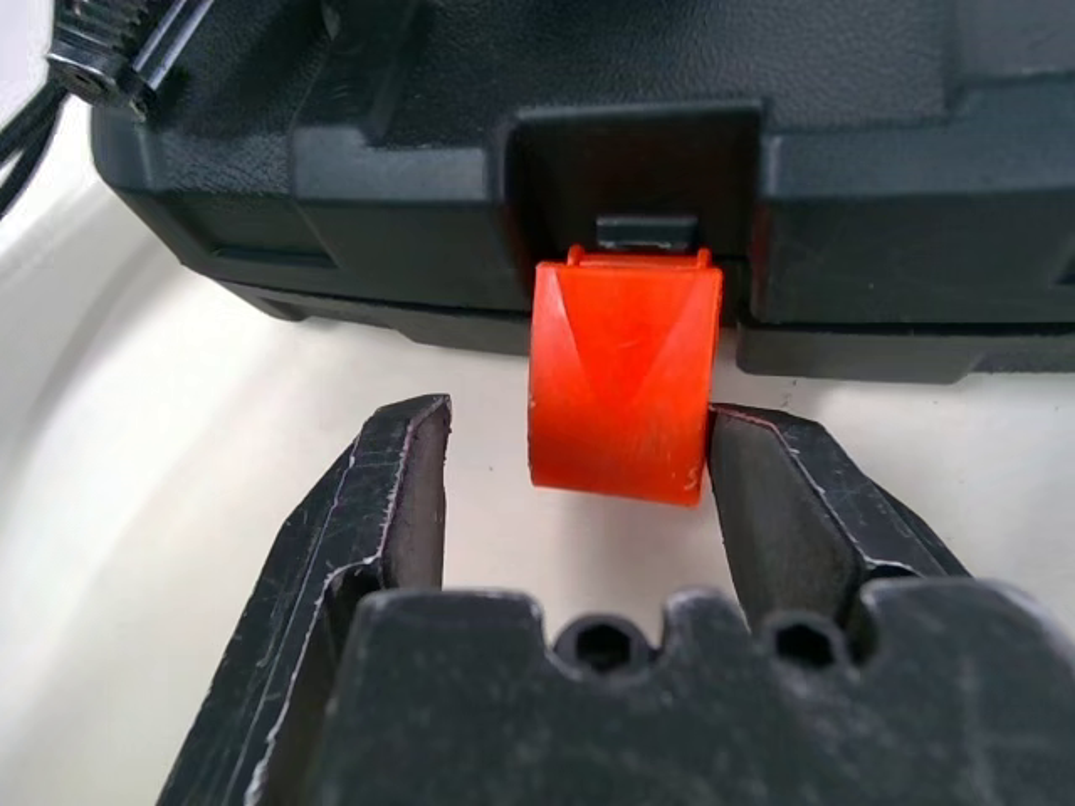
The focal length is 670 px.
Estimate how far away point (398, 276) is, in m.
0.12
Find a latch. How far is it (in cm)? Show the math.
Pixel: (622, 378)
Edges: (606, 494), (633, 254)
Size in pixels = √((633 - 606)² + (494 - 254)²) = 242 px
Actual size ≈ 3.6 cm
Depth = focal length · actual size / size in pixels = 670 · 3.6 / 242 = 10.0 cm
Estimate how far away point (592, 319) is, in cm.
9.9
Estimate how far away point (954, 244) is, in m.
0.08
